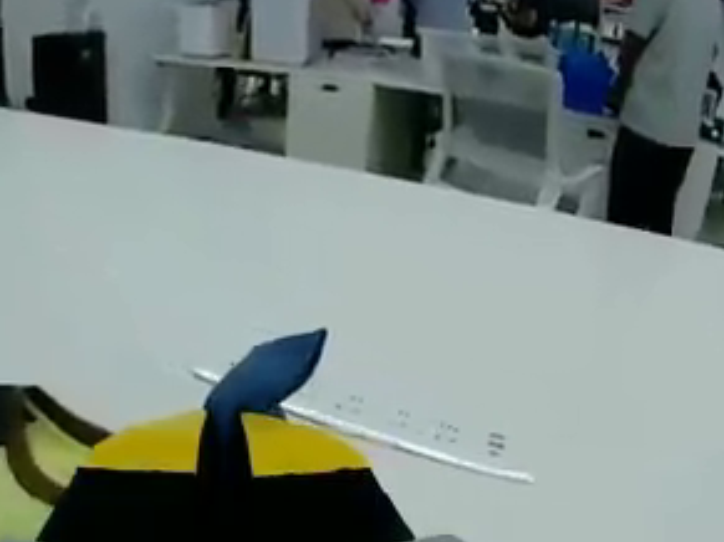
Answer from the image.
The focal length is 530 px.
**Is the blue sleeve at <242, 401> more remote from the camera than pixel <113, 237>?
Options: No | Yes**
No

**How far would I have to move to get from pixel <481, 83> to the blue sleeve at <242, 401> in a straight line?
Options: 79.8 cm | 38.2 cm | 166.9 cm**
166.9 cm

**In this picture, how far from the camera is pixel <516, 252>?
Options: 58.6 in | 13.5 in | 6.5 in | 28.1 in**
28.1 in

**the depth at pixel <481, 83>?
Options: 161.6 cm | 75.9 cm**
161.6 cm

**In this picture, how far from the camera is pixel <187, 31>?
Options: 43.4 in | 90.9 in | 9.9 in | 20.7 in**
90.9 in

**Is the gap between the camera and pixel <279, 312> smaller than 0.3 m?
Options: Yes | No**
No

